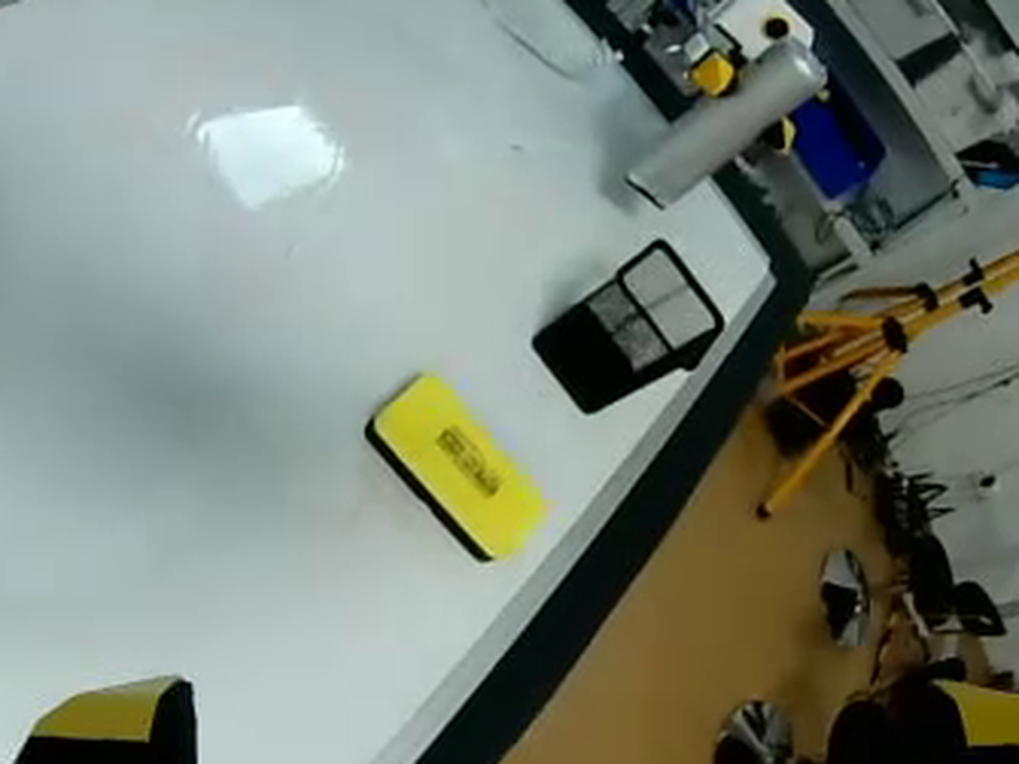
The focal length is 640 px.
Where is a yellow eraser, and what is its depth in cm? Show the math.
Pixel: (424, 430)
Edges: (396, 396), (520, 543)
Size in pixels = sqrt((520 - 396)^2 + (543 - 396)^2) = 192 px
Real size ≈ 10.9 cm
Depth = focal length * real size / size in pixels = 640 * 10.9 / 192 = 36.3 cm
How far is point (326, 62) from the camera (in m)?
0.43
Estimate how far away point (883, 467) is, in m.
2.50
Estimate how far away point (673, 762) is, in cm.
138.6
